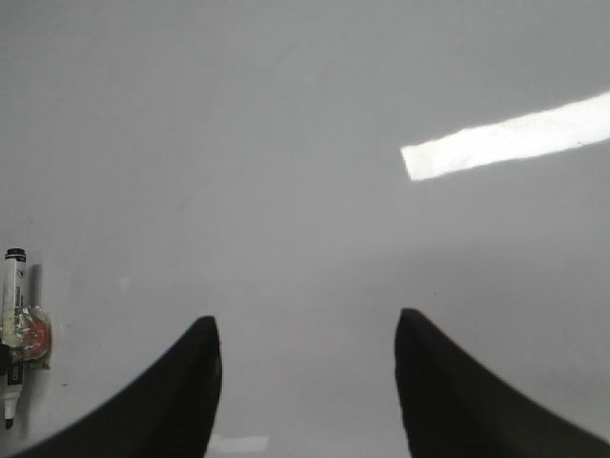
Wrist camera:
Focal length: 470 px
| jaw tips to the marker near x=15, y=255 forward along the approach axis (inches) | 11 |
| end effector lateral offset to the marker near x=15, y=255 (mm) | left 247 |
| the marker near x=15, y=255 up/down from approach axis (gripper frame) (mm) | down 99 |
